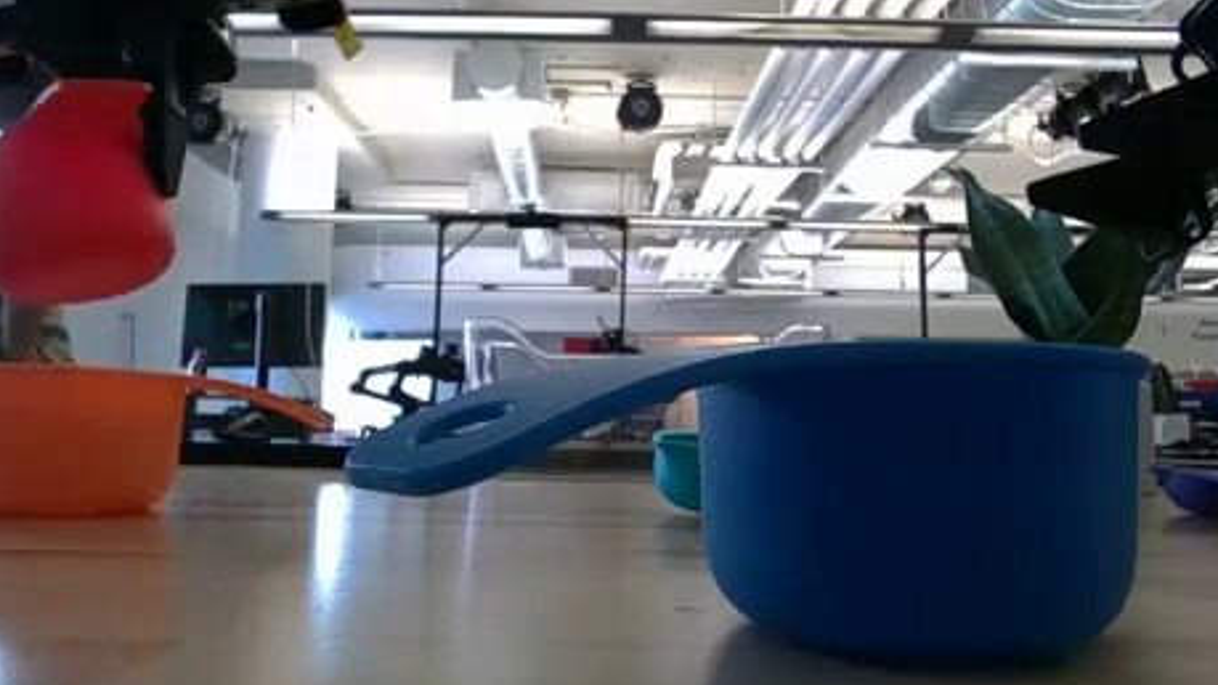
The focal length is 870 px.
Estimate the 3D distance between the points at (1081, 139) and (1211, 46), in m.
0.117
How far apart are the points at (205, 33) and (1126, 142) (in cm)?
39.5
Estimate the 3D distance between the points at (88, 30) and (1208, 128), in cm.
46.3
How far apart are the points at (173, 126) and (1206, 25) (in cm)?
48.1
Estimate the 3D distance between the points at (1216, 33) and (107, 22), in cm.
51.1
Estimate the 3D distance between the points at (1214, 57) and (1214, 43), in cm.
0.7
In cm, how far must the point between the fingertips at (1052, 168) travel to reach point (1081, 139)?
3.2
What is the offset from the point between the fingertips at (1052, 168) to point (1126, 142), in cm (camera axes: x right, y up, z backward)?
1.1, 0.3, 3.9
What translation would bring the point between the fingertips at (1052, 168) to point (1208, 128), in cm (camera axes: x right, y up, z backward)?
3.9, 0.6, 4.8
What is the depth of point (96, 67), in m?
0.356
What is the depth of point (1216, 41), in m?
0.415
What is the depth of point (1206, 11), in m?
0.413
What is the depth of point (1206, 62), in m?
0.427
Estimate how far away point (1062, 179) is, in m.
0.431
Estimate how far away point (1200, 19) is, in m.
0.418
